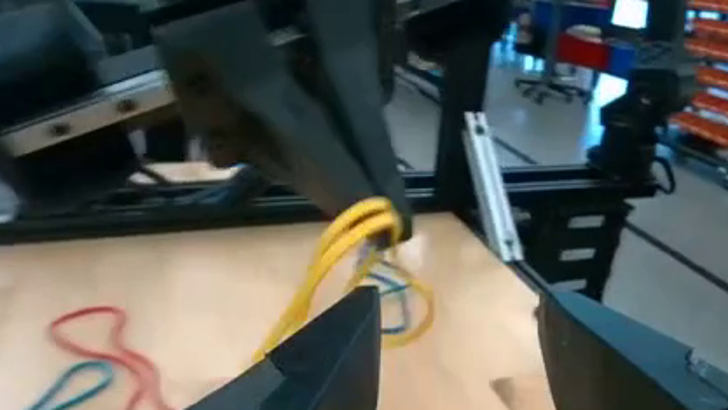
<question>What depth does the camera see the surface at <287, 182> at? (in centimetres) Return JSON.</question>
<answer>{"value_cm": 18.5}</answer>
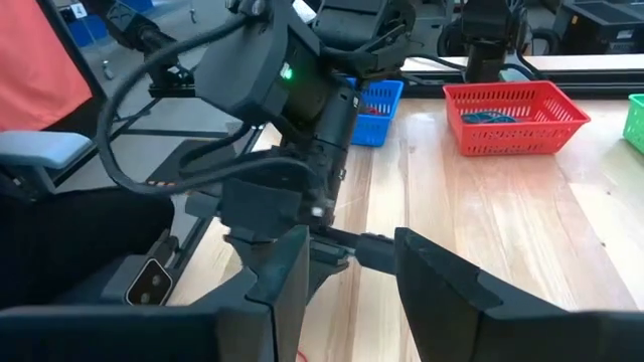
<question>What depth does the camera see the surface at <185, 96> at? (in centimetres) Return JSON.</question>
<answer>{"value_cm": 66.4}</answer>
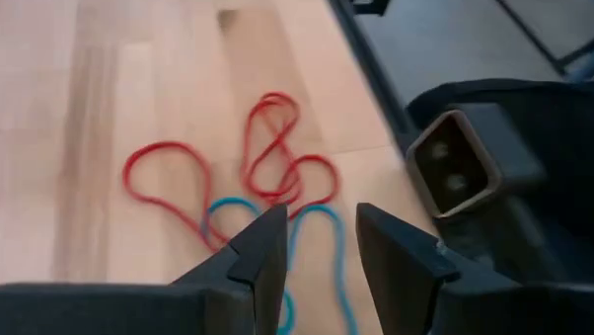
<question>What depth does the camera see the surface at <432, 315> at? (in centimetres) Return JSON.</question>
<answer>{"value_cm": 6.0}</answer>
